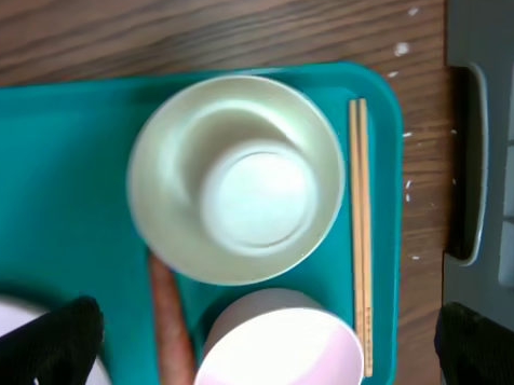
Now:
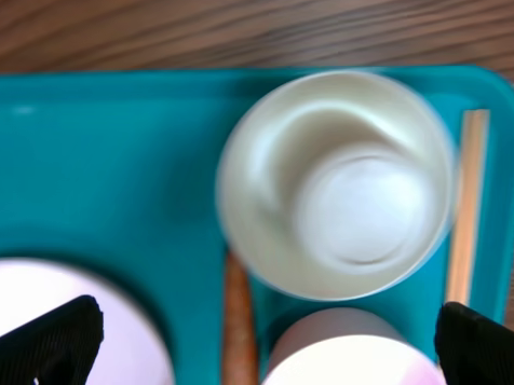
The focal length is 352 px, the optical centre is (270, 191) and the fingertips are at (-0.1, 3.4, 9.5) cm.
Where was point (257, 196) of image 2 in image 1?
[170, 196]
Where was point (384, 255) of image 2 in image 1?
[286, 235]
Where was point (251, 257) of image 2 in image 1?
[169, 254]
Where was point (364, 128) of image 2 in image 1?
[258, 125]
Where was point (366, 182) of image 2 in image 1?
[260, 174]
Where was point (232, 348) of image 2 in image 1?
[166, 345]
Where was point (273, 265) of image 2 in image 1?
[191, 259]
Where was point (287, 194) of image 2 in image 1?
[194, 192]
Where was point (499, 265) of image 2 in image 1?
[392, 230]
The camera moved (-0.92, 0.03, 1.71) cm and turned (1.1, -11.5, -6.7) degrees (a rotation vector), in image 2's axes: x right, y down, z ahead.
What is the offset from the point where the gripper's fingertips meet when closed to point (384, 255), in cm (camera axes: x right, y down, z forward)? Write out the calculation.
In image 1: (286, 235)
Lens distortion: small
With the camera's turn undone = (286, 235) rotated by (-1.1, 11.5, 6.7) degrees = (353, 249)
Parallax in x = 353 - 384 = -31 px
Pixels from centre = 353 - 270 = 83 px
Depth = (focal length · move right - pixels from centre · move ahead) / parallax = (352 · (-0.92) - 83 · 1.71) / (-31) = (-323.84 - 141.93) / (-31) = -465.77 / (-31) = 15.0 cm
Right of the camera = (x - centre x) · depth / focal length = (384 - 270) · 15.0 / 352 = 4.9 cm
Down from the camera = (y - centre y) · depth / focal length = (255 - 191) · 15.0 / 352 = 2.7 cm
Offset = (right, down, depth) - fingertips = (4.9, 2.7, 15.0) - (-0.1, 3.4, 9.5) = (5.0, -0.7, 5.5) cm
Between the fingers? no
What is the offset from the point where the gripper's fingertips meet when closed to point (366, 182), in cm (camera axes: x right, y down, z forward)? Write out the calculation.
In image 1: (260, 174)
Lens distortion: small
With the camera's turn undone = (260, 174) rotated by (-1.1, 11.5, 6.7) degrees = (333, 184)
Parallax in x = 333 - 366 = -33 px
Pixels from centre = 333 - 270 = 63 px
Depth = (focal length · move right - pixels from centre · move ahead) / parallax = (352 · (-0.92) - 63 · 1.71) / (-33) = (-323.84 - 107.73) / (-33) = -431.57 / (-33) = 13.1 cm
Right of the camera = (x - centre x) · depth / focal length = (366 - 270) · 13.1 / 352 = 3.6 cm
Down from the camera = (y - centre y) · depth / focal length = (182 - 191) · 13.1 / 352 = -0.3 cm
Offset = (right, down, depth) - fingertips = (3.6, -0.3, 13.1) - (-0.1, 3.4, 9.5) = (3.7, -3.7, 3.6) cm
Between the fingers? no
